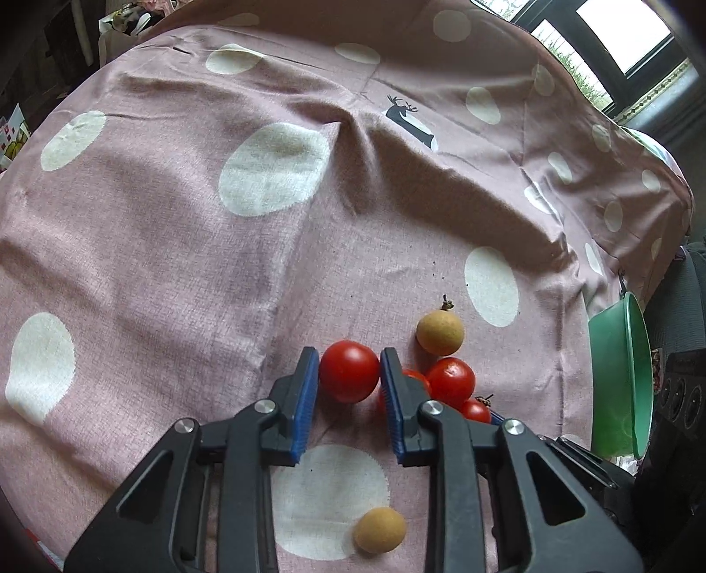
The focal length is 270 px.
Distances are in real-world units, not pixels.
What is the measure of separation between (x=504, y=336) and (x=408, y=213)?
118mm

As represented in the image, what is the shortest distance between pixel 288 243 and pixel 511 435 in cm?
10.9

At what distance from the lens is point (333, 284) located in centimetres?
14.7

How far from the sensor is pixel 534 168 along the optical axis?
31.3 centimetres

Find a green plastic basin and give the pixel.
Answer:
[622, 378]

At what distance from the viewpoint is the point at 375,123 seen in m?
0.161

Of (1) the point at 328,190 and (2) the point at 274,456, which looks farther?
(1) the point at 328,190

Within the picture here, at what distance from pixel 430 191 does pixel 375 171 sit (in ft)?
0.145

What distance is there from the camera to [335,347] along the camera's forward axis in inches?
4.63

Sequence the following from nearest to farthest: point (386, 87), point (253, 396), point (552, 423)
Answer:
point (253, 396), point (552, 423), point (386, 87)

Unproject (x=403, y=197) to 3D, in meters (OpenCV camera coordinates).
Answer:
(0.035, -0.064, 0.180)

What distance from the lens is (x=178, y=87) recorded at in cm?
14.1

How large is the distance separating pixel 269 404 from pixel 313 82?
0.789 feet

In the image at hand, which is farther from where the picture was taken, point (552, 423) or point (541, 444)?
point (552, 423)

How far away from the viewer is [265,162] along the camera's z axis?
5.30 inches

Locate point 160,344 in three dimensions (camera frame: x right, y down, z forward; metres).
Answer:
(-0.081, 0.023, 0.091)

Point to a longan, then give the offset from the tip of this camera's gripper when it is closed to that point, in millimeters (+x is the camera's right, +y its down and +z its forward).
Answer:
[440, 331], offset (47, -12, 10)

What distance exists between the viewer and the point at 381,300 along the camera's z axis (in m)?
0.155

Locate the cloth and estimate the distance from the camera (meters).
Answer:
(220, 264), 0.110 meters

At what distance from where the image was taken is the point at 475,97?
0.964 feet
